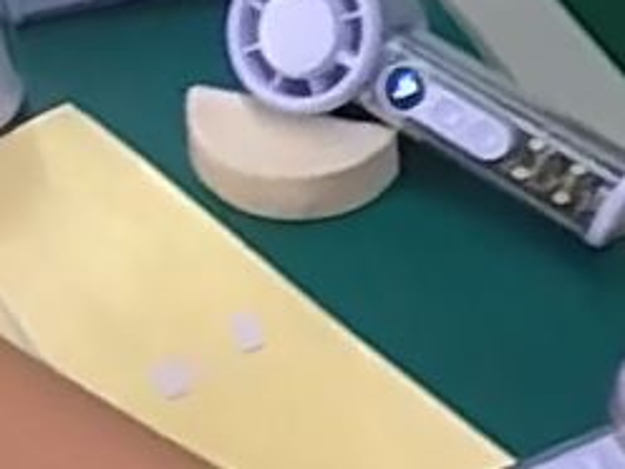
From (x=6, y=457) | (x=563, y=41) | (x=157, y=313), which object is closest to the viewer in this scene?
(x=6, y=457)

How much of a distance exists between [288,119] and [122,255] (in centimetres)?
8.0

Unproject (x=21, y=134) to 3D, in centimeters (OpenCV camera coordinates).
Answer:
(-11.2, -3.8, 55.5)

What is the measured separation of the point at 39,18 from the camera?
61.0 centimetres

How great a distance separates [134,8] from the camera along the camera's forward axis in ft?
1.996

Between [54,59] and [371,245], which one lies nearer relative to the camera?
[371,245]

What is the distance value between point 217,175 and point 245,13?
2.31 inches

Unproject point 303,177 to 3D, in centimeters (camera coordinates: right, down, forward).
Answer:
(-0.3, -2.0, 52.1)

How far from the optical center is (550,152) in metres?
0.508

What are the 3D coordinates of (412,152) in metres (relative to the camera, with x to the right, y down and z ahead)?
(0.035, -0.029, 0.535)

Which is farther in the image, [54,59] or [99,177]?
[54,59]

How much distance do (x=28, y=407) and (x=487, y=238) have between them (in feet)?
0.836

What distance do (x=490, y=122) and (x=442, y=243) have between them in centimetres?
5.2

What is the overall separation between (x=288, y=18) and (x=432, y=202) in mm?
84

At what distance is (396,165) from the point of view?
53.5 centimetres

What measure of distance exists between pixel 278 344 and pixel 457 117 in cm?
10.0

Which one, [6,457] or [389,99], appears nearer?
[6,457]

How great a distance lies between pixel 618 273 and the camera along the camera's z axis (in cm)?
52.4

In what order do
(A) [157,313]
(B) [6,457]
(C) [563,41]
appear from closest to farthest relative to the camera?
(B) [6,457]
(A) [157,313]
(C) [563,41]

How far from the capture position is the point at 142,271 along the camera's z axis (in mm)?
505

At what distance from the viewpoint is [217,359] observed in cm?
48.2

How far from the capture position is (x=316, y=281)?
53.5cm

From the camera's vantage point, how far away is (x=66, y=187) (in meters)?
0.531
